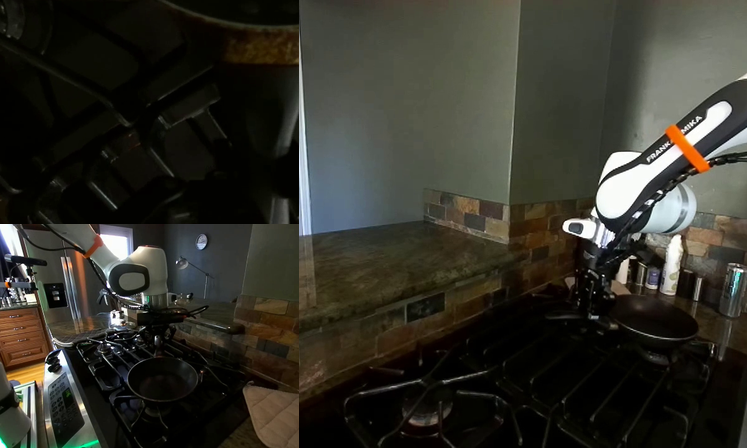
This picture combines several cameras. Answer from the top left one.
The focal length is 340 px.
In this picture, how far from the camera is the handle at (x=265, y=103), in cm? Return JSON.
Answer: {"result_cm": 14.0}
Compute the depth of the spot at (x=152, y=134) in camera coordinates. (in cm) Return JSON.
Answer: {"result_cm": 22.6}
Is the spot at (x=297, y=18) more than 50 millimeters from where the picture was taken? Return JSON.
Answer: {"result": true}
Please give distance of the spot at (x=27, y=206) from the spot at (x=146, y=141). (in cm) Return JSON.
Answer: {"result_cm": 13.4}
